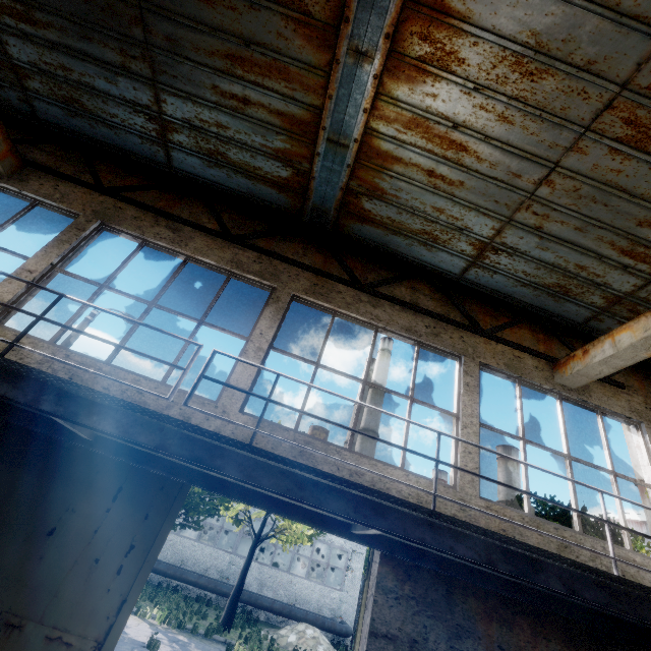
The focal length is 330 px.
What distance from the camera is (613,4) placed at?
3916 mm

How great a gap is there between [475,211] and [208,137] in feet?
18.4

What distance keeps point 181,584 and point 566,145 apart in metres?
28.3

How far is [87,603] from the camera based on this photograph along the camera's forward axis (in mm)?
3857

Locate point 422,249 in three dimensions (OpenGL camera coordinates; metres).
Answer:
(2.22, 1.73, -7.43)

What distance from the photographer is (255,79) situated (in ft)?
18.5

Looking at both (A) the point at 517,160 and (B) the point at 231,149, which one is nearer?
(A) the point at 517,160

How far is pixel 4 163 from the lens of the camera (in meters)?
6.35

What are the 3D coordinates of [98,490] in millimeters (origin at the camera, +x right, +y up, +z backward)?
(-3102, -2255, -4441)

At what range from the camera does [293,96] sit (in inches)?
224

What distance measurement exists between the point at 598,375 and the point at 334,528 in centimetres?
590

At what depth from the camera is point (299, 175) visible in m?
6.86

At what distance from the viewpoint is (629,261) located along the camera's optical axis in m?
6.26

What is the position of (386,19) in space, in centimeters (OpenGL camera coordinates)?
(86, 433, -461)

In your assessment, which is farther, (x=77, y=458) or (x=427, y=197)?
(x=427, y=197)

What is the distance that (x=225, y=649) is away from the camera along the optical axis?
1364cm

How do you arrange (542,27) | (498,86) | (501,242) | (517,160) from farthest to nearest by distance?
(501,242), (517,160), (498,86), (542,27)

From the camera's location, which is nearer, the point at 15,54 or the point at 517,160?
the point at 517,160

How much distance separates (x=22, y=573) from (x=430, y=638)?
5.06m

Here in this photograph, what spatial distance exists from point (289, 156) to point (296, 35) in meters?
1.91

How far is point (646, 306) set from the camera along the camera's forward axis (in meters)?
6.89

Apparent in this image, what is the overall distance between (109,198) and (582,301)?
34.4 ft

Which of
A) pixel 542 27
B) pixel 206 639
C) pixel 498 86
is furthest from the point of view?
pixel 206 639
